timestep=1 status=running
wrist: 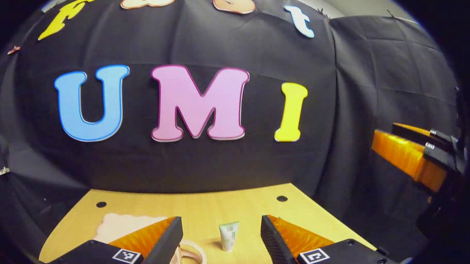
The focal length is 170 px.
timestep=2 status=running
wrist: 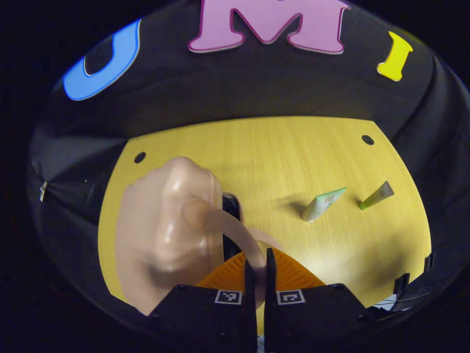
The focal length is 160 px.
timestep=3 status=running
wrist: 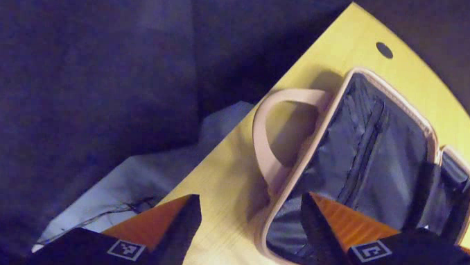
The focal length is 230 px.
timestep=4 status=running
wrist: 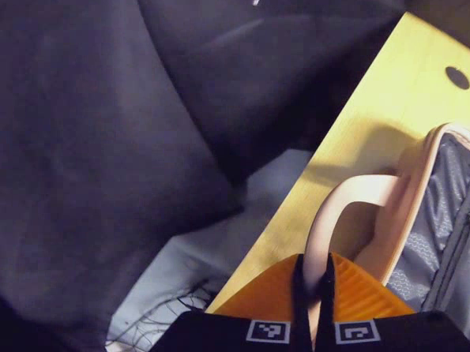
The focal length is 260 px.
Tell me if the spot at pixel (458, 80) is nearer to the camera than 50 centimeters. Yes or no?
Yes

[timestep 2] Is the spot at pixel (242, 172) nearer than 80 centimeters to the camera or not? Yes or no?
Yes

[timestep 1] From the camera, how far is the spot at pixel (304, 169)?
68.5 centimeters

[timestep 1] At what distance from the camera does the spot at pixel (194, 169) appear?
55.7 centimeters

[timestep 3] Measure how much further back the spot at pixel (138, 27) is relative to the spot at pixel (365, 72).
7.6 centimeters

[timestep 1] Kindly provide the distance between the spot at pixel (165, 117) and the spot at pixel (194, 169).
23.1 centimeters

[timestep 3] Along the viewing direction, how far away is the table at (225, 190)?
24.1 centimeters

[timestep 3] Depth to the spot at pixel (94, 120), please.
48.3 centimeters

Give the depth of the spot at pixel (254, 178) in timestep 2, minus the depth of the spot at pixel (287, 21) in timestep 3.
-20.3 centimeters

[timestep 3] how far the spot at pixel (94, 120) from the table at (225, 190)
43.4 centimeters

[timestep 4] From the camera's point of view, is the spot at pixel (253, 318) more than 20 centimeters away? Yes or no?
No

